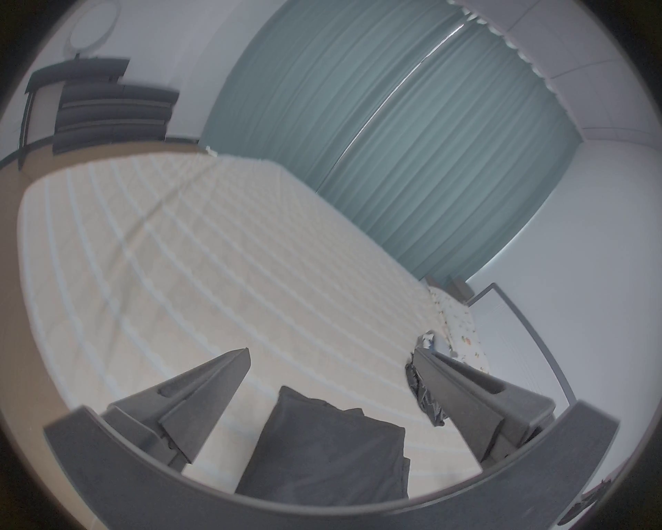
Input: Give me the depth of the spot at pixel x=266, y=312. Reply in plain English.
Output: The camera sees the spot at pixel x=266, y=312 at a depth of 0.37 m.
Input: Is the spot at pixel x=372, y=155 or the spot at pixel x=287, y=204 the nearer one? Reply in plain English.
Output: Between the spot at pixel x=372, y=155 and the spot at pixel x=287, y=204, the lens is nearest to the spot at pixel x=287, y=204.
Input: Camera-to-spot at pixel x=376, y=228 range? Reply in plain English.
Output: Along the camera's viewing axis, the spot at pixel x=376, y=228 is 1.59 m out.
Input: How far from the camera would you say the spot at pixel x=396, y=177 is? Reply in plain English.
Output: The photo places the spot at pixel x=396, y=177 at a depth of 1.36 m.
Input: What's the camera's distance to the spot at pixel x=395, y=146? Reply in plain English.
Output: By my estimate, the spot at pixel x=395, y=146 is 1.25 m from the camera.
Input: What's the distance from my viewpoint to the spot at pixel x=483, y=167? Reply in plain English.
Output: The camera sees the spot at pixel x=483, y=167 at a depth of 1.09 m.
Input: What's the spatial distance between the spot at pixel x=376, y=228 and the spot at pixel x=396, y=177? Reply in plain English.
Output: The vector from the spot at pixel x=376, y=228 to the spot at pixel x=396, y=177 has a length of 0.48 m.
